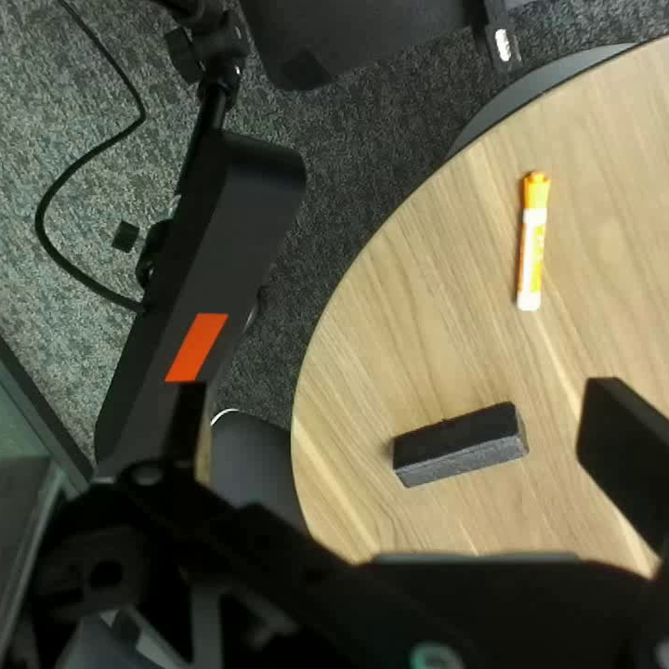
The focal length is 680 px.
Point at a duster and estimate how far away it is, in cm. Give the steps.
Position in the image: (461, 444)
Edge pixels: (392, 464), (523, 426)
Size in pixels = √((523 − 392)² + (464 − 426)²) = 136 px
Physical size ≈ 13.5 cm
Depth = focal length × physical size ÷ size in pixels = 680 × 13.5 ÷ 136 = 67.5 cm
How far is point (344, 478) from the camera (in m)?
0.771
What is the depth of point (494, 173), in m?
0.558
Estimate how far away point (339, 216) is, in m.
1.413
